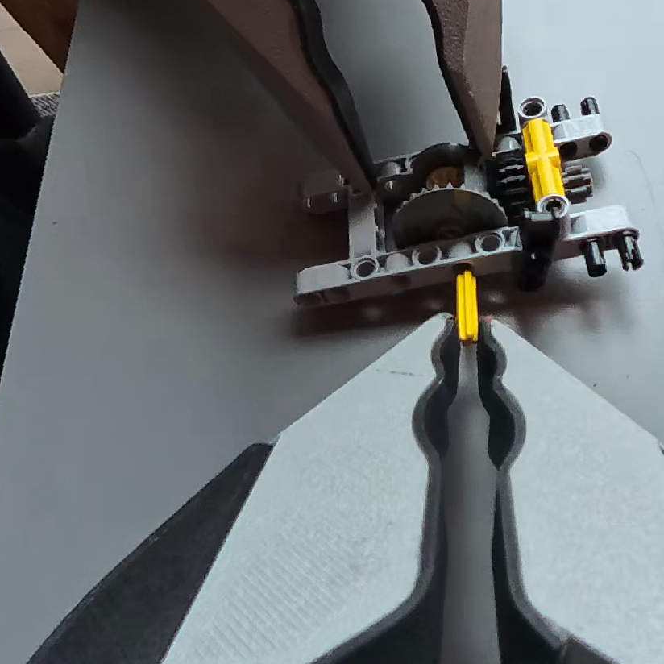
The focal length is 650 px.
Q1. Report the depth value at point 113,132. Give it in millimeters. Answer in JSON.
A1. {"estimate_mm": 229}

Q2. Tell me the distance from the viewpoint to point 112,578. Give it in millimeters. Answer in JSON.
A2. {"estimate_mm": 80}

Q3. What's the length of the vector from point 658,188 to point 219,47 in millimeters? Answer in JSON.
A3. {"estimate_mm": 148}

